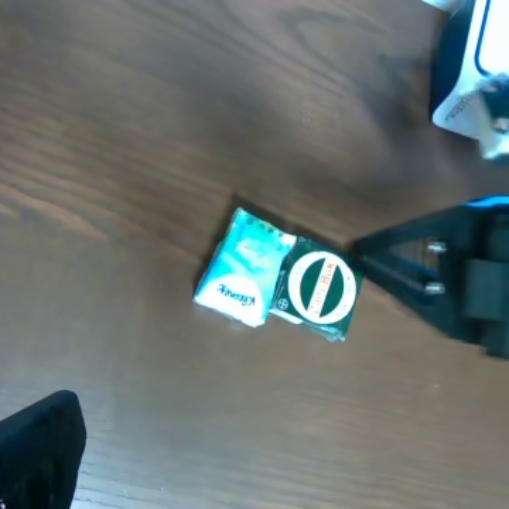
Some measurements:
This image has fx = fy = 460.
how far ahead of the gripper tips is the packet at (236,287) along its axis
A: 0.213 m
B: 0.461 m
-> A
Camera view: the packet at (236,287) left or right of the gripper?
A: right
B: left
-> B
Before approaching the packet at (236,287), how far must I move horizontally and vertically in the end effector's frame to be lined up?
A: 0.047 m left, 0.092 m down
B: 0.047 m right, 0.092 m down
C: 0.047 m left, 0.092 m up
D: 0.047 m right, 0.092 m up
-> A
